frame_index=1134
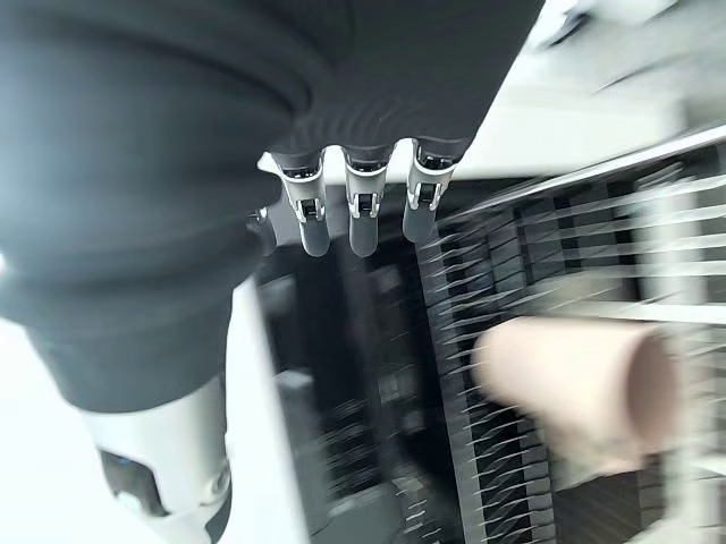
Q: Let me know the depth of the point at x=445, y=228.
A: That's 37.8 cm.
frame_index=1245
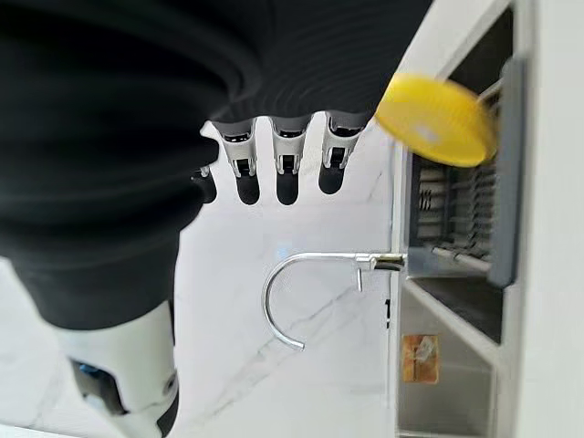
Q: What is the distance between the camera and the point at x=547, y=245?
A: Its depth is about 21.5 cm.
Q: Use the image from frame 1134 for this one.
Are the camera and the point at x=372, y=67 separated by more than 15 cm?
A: No
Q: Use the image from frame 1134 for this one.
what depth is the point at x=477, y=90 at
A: Maybe 7.3 cm.
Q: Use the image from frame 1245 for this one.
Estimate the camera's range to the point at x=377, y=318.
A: The camera is 74.3 cm from the point at x=377, y=318.
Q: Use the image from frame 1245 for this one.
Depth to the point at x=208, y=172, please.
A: Estimated at 15.6 cm.
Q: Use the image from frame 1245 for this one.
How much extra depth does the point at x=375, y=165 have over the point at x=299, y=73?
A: Looks like 63.5 cm.
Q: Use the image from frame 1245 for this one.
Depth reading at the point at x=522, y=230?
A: 24.1 cm or so.
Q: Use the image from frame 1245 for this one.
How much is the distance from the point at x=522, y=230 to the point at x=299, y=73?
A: Somewhere around 26.2 cm.
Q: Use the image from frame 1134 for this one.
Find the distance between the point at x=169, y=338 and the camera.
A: Close to 5.8 cm.
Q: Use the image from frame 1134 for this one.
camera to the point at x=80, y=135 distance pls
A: 4.1 cm or so.
